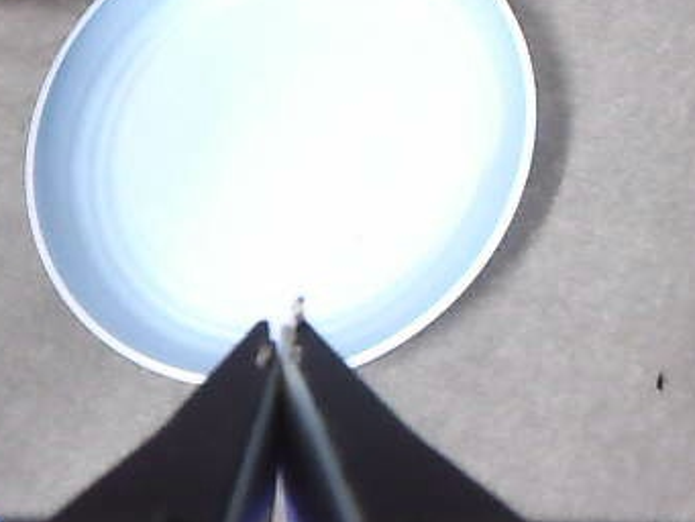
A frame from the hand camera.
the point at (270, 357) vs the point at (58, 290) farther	The point at (58, 290)
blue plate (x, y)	(284, 133)
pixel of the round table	Not visible
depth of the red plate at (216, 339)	Not in frame
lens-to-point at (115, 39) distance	37.8 cm
